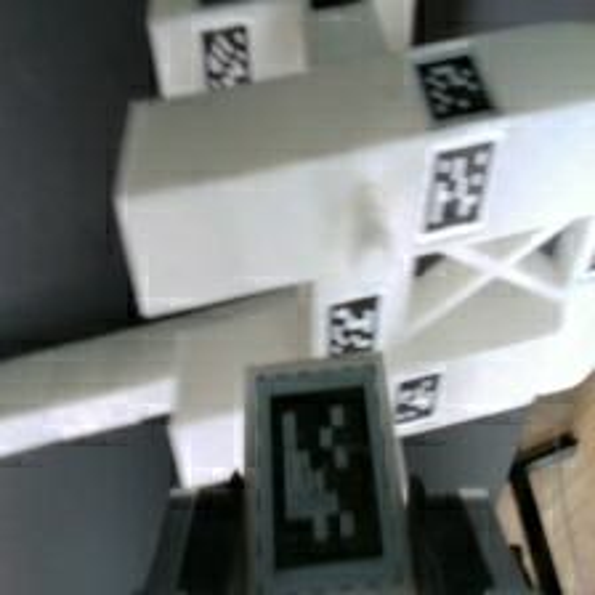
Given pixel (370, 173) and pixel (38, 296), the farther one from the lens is pixel (38, 296).
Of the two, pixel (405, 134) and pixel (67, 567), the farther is pixel (67, 567).
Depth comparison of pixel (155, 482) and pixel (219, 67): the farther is pixel (155, 482).
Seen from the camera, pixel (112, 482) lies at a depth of three hundred sixty-eight millimetres.
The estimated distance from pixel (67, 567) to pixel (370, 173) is four hundred twenty-two millimetres.
